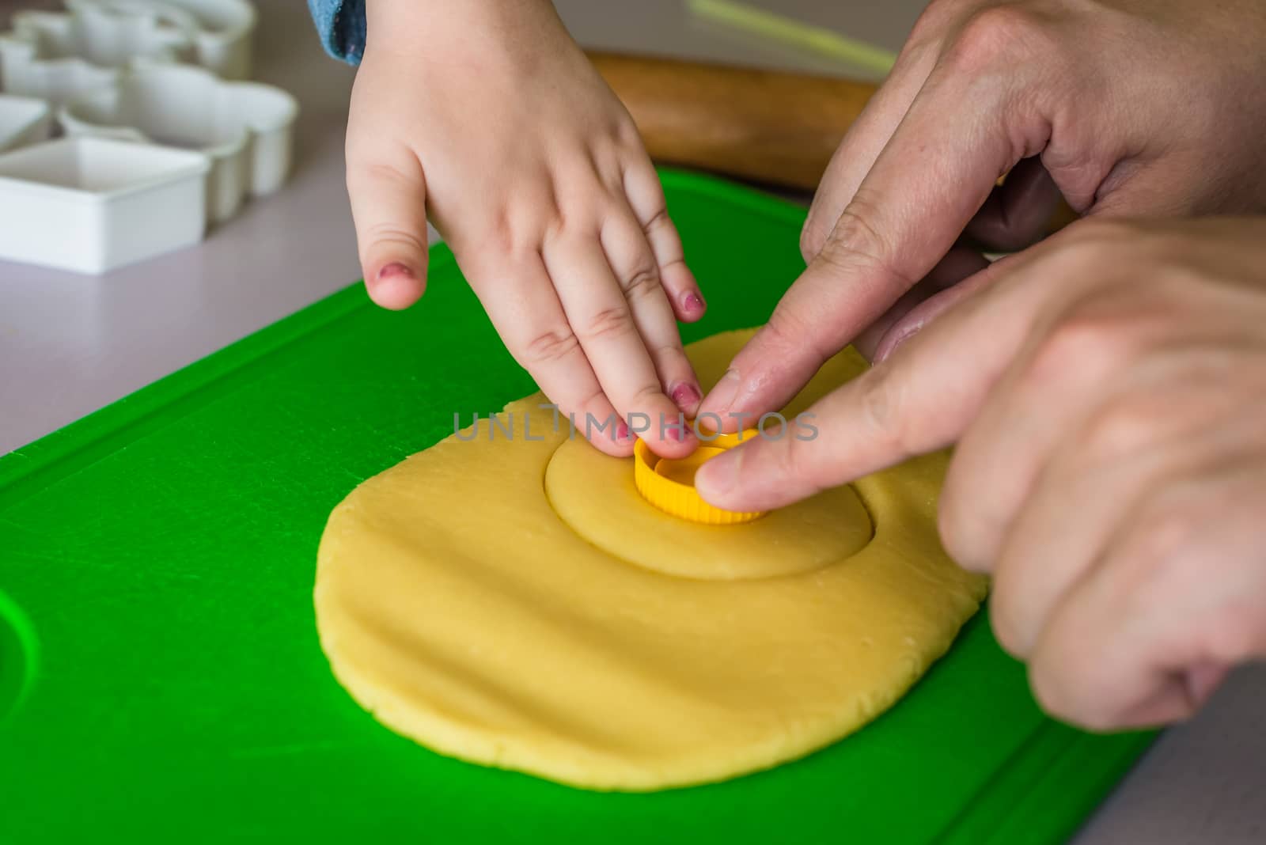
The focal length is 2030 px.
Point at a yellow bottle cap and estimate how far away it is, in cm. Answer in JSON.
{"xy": [681, 482], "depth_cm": 43.5}
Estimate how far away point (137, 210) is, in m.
0.51
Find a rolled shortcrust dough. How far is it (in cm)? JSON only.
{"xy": [630, 605], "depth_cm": 39.7}
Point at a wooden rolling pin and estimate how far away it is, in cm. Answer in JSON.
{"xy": [741, 116], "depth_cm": 57.8}
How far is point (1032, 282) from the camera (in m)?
0.34
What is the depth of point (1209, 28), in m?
0.43
